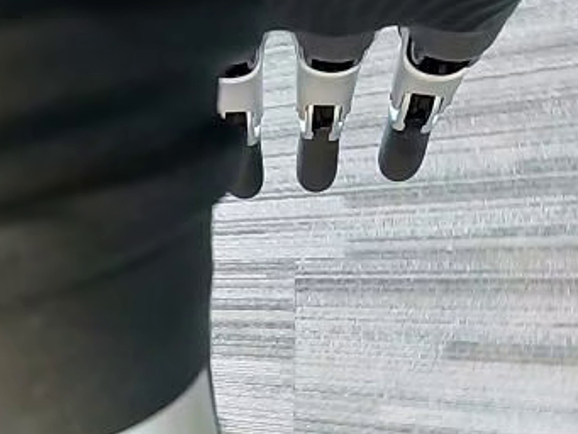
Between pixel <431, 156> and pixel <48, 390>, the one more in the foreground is pixel <48, 390>.
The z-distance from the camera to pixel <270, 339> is 604 mm.
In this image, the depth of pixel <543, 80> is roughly 534 mm.
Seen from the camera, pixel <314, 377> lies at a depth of 581 mm.
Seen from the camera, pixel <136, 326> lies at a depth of 62 mm.
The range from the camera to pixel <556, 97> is 527 mm.
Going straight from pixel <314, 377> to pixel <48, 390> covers 548 mm.
